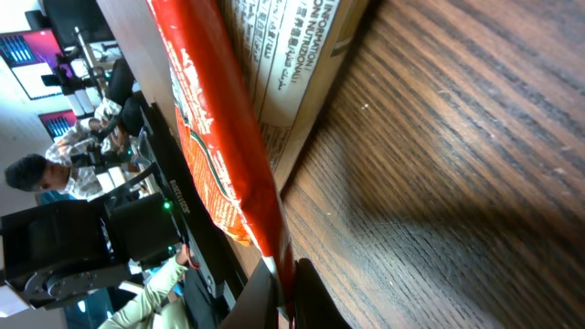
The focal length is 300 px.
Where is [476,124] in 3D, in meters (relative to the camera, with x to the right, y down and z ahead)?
(0.037, -0.008, 0.058)

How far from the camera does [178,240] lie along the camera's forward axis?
327 mm

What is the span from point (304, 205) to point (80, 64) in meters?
2.94

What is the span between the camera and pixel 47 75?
2.32 m

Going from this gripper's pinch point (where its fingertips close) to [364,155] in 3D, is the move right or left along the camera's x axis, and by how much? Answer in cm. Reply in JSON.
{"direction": "right", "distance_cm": 2.2}

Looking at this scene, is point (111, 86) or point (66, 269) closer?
point (66, 269)

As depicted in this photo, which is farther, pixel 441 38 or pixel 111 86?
pixel 111 86

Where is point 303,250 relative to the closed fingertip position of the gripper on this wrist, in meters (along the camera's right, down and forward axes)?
(0.007, 0.009, 0.053)

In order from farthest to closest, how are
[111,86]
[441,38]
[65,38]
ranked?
[65,38]
[111,86]
[441,38]

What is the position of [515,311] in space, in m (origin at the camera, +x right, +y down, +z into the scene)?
(0.049, 0.032, 0.064)

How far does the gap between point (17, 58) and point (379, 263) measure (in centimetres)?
333.7

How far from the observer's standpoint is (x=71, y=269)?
0.856ft

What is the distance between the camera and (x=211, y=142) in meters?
0.07

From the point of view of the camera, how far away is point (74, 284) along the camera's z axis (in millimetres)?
265

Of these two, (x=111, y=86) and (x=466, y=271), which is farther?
(x=111, y=86)

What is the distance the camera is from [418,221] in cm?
7.9

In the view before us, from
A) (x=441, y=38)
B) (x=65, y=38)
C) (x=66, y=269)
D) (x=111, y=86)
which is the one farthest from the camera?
(x=65, y=38)

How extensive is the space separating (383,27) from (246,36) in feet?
0.10

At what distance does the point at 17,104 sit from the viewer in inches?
107.51

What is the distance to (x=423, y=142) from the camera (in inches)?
2.75

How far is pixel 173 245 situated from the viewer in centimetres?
32.5

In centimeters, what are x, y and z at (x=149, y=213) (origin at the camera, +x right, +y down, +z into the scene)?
(-14.7, 5.2, 30.9)

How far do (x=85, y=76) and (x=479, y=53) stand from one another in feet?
9.37

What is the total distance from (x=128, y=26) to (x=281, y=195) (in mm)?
377

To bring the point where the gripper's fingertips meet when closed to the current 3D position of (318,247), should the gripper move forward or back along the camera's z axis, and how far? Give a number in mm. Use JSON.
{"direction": "forward", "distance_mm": 39}

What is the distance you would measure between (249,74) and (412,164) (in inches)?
1.84

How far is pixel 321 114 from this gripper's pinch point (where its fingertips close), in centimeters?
5.3
